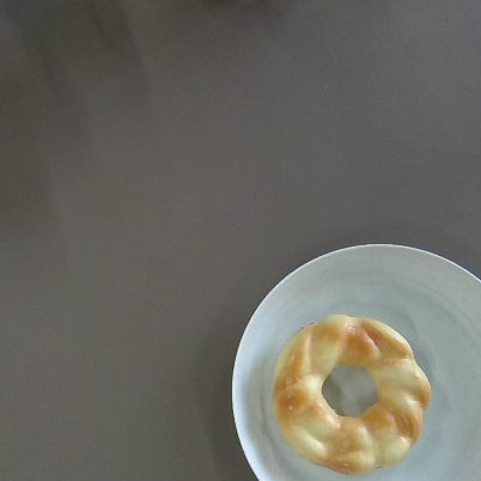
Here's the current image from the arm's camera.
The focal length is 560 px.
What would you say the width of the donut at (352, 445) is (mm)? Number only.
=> 97
